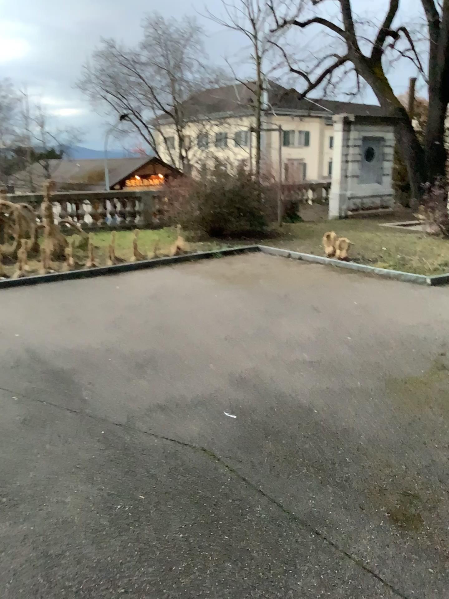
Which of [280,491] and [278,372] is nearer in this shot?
[280,491]

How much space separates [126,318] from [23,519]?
288 centimetres

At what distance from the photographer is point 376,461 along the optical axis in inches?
100

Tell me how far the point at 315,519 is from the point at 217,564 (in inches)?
18.7

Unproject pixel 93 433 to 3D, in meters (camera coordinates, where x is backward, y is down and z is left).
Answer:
(-2.86, 0.80, 0.75)

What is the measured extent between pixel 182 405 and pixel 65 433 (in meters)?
0.73

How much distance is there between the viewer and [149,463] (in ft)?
8.40

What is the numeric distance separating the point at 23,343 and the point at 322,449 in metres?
2.82

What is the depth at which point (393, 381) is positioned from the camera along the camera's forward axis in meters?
3.45

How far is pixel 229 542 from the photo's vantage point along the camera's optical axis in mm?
2020

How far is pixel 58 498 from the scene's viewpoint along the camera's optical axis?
7.53 feet

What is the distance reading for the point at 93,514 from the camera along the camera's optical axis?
218cm

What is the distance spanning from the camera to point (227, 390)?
3.38 metres

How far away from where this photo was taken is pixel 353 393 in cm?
330

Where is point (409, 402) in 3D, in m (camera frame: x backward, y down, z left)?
(-3.14, 0.69, -1.17)

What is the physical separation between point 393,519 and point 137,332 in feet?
9.54

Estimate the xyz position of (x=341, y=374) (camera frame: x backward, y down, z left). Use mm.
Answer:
(-3580, 586, -848)

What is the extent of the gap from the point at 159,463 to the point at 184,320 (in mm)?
2361

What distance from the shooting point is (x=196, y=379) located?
11.7 ft
